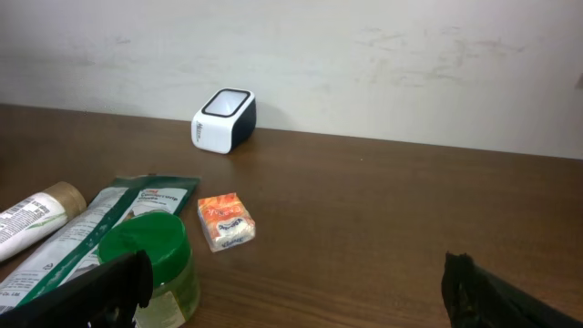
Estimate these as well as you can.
(1) In a 1x2 grid whose cells are indexed by increasing x, which cell contains the gold cap at (64, 191), column 1 or column 0?
Solution: column 0
(2) Were the gold cap at (64, 191) swapped with the packet at (228, 222), would the gold cap at (64, 191) move toward the left side of the frame?
Solution: no
